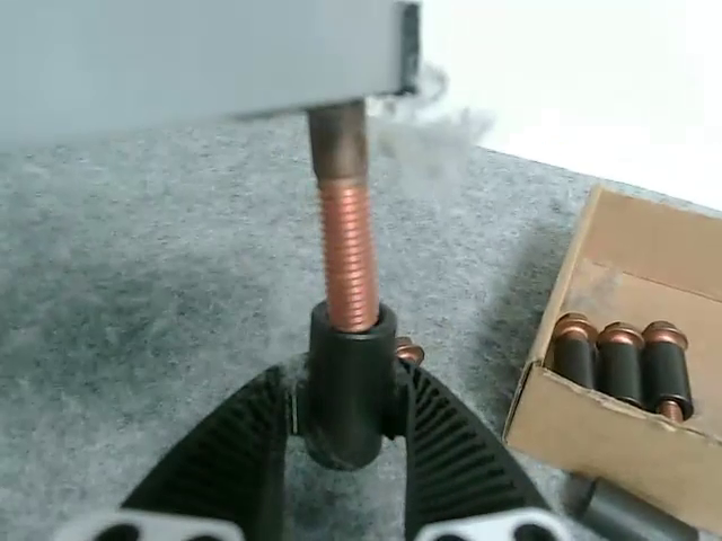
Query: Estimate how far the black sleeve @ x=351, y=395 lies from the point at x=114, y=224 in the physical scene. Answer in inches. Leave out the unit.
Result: 10.2
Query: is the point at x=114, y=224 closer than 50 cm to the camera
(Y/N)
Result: Y
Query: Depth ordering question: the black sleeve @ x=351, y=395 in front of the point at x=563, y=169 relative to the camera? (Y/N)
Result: Y
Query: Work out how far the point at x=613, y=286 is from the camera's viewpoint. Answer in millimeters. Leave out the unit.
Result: 293
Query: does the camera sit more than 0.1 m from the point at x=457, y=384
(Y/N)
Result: Y
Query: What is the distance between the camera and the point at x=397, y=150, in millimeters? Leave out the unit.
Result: 434
